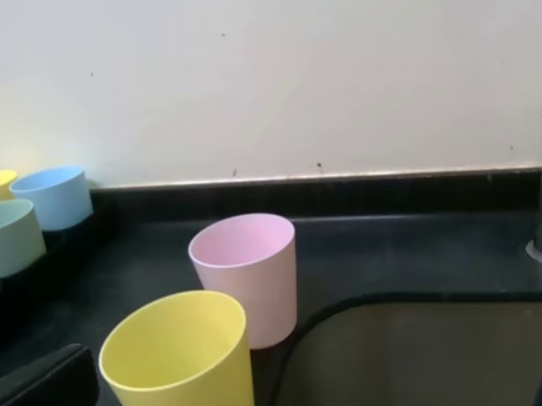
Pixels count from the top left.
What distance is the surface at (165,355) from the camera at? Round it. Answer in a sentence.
The camera sees the surface at (165,355) at a depth of 27 centimeters.
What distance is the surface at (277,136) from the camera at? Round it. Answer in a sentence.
The camera sees the surface at (277,136) at a depth of 51 centimeters.
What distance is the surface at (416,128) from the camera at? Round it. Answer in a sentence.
The camera sees the surface at (416,128) at a depth of 47 centimeters.
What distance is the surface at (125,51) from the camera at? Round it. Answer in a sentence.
The camera sees the surface at (125,51) at a depth of 52 centimeters.
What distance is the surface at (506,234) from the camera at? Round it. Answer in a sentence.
The camera sees the surface at (506,234) at a depth of 40 centimeters.
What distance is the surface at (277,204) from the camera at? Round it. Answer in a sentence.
The camera sees the surface at (277,204) at a depth of 52 centimeters.
